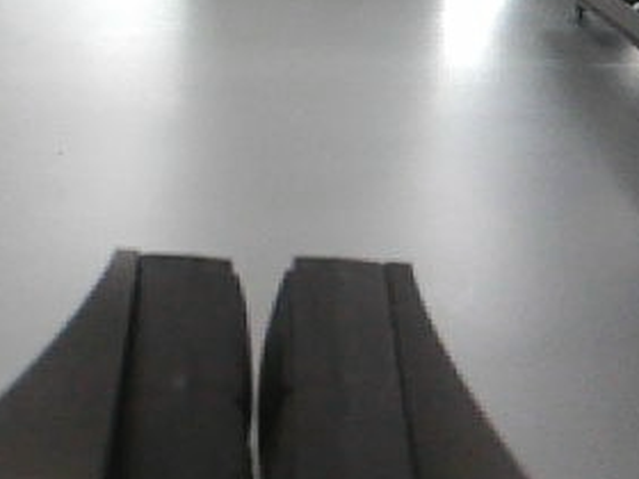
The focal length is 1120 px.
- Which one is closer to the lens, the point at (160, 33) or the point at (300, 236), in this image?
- In the comparison between the point at (160, 33) and the point at (300, 236), the closer to the camera is the point at (300, 236).
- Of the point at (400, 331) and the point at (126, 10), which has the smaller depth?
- For the point at (400, 331) versus the point at (126, 10), closer to the camera is the point at (400, 331).
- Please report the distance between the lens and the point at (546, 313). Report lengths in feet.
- Relative to the camera, the point at (546, 313) sits at a depth of 6.2 ft.
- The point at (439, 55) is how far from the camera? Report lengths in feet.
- The estimated depth of the point at (439, 55) from the camera is 9.6 ft.
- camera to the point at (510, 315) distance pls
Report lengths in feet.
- The camera is separated from the point at (510, 315) by 6.1 ft.
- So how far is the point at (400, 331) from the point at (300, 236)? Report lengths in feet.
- The point at (400, 331) and the point at (300, 236) are 6.3 ft apart.
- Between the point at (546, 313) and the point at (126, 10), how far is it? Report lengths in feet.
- A straight line from the point at (126, 10) to the point at (546, 313) would be 5.4 ft long.
